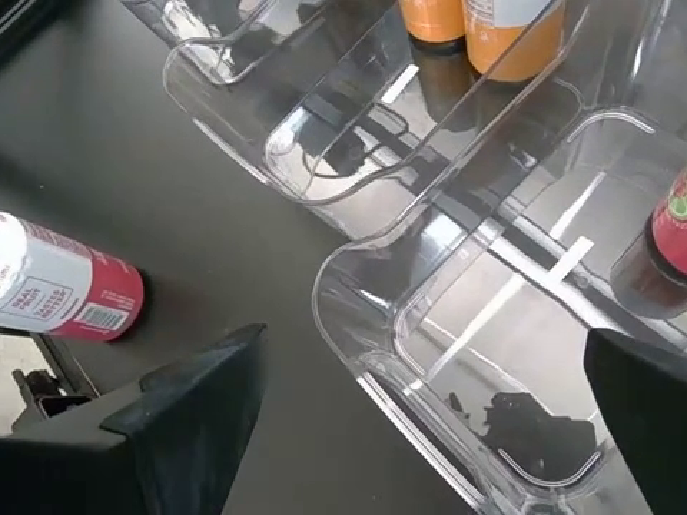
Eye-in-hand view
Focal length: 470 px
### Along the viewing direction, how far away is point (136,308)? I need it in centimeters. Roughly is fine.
37

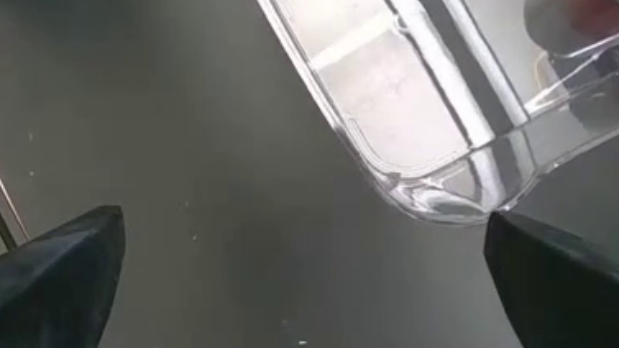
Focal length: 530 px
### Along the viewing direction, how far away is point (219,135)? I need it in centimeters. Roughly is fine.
28

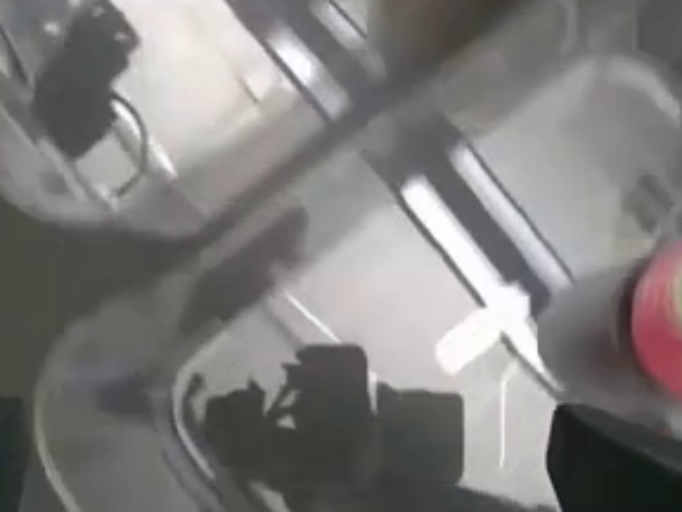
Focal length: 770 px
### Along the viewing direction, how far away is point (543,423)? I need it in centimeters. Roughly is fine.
30

